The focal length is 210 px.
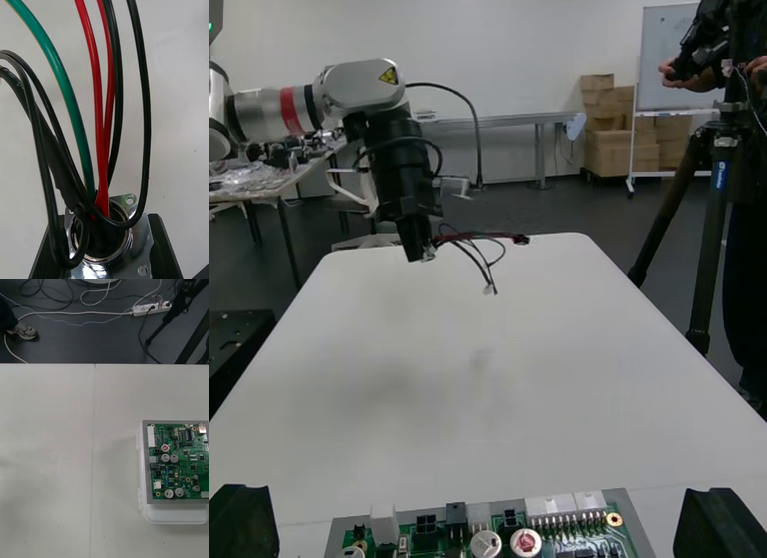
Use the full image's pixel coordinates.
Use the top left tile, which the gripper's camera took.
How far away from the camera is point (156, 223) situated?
0.10 m

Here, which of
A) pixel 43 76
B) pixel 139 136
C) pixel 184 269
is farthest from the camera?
pixel 184 269

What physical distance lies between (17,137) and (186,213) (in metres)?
0.28

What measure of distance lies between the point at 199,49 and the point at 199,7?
64mm

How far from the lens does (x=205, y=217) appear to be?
0.35 meters

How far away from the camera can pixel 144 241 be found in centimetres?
9.1

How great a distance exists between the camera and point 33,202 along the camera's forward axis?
0.26 meters

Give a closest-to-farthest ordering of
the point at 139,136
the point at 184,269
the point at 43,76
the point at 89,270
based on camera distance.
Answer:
the point at 89,270, the point at 43,76, the point at 139,136, the point at 184,269

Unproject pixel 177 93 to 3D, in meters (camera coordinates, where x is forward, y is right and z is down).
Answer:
(0.307, 0.112, -0.070)

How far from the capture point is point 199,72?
1.036 ft

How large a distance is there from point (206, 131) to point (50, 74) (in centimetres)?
25.8

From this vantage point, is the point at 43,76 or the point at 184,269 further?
the point at 184,269

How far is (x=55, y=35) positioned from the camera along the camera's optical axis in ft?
0.79

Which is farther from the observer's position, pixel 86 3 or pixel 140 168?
pixel 140 168

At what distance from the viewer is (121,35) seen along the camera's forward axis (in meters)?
0.27

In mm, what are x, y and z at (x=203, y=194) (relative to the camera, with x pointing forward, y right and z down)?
(346, 168, 93)

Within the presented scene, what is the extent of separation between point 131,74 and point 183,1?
0.14 meters

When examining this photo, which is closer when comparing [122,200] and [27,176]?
[122,200]

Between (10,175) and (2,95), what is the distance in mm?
92

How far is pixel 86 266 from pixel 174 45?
306 millimetres

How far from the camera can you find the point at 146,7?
274mm

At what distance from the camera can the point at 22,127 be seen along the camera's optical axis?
243 mm

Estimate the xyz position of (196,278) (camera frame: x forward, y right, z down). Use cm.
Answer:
(36.2, 16.0, 24.1)
